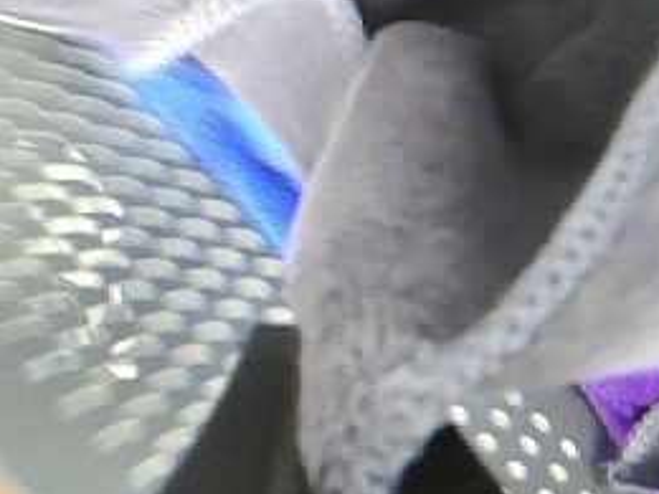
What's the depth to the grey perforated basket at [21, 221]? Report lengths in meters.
approx. 0.302 meters

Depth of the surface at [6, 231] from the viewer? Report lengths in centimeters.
approx. 29.9 centimeters

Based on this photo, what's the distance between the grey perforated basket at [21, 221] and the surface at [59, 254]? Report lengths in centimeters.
approx. 1.2 centimeters

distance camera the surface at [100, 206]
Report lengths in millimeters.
approx. 317 millimeters

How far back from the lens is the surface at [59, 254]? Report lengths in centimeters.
approx. 30.3 centimeters

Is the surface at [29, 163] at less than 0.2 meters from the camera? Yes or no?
no

